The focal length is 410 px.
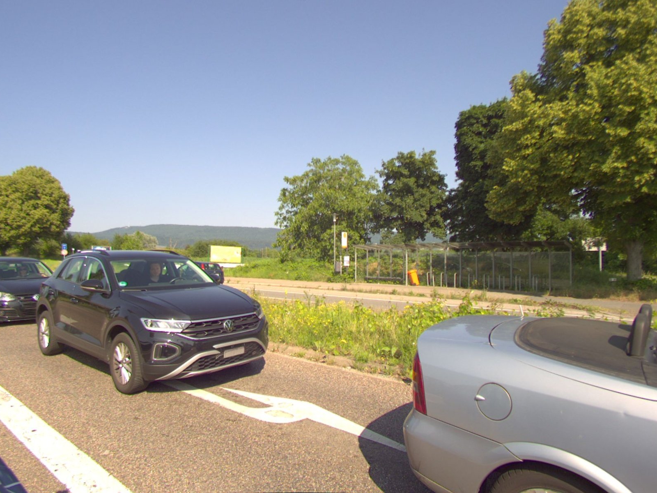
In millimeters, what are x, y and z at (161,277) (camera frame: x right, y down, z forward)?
(-2586, 467, 6188)

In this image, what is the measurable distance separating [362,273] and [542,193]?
1219 cm

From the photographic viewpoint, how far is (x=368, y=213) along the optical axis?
3365 cm

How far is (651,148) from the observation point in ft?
47.7

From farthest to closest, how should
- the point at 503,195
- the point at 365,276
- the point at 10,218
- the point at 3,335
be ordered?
the point at 10,218
the point at 365,276
the point at 503,195
the point at 3,335

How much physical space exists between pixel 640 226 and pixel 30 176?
8175cm

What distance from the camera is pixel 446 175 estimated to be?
108 feet

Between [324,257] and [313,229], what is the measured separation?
98.3 inches

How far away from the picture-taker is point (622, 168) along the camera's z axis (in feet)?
51.0

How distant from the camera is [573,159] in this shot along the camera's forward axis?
17.5 m

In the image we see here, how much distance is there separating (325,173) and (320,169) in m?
0.63

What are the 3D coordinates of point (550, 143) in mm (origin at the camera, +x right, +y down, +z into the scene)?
(9695, -4371, 18596)

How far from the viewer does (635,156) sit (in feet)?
50.0

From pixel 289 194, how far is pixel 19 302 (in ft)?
101

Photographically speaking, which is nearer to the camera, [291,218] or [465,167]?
[465,167]

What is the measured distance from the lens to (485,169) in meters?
29.3

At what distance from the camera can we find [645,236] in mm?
19053

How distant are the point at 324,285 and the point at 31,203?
62867 millimetres

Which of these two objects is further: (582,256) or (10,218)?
(10,218)

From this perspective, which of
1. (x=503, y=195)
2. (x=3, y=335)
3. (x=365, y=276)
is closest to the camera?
(x=3, y=335)

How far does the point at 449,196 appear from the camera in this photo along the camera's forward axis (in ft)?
113

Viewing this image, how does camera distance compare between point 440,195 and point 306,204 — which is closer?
point 440,195

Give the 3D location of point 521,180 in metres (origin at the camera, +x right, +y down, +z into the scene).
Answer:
(8.83, -2.93, 19.38)
